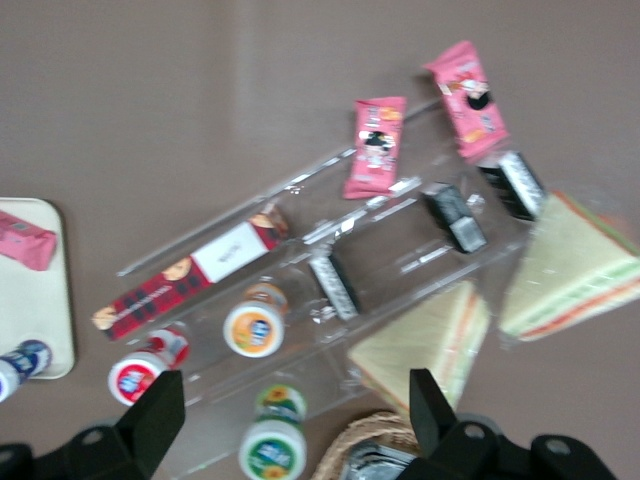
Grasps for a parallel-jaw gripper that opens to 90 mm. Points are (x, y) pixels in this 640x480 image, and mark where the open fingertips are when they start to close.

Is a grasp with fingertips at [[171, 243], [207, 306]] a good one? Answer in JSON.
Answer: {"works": true}

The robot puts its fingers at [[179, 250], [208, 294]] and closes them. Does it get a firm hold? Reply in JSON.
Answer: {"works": true}

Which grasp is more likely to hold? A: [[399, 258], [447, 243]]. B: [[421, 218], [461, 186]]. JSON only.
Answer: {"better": "B", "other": "finger_hits_object"}

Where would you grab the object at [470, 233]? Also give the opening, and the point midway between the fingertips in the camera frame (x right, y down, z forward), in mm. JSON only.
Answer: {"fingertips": [[429, 230], [470, 203]], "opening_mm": 53, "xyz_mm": [137, -26, 419]}

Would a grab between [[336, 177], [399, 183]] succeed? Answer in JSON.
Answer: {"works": false, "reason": "blocked"}

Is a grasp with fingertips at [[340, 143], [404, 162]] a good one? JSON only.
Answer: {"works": false, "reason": "blocked"}

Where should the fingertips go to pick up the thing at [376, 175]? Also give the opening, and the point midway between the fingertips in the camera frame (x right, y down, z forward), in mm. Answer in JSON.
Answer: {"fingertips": [[345, 146], [401, 153]], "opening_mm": 70, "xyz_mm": [61, -113, 481]}

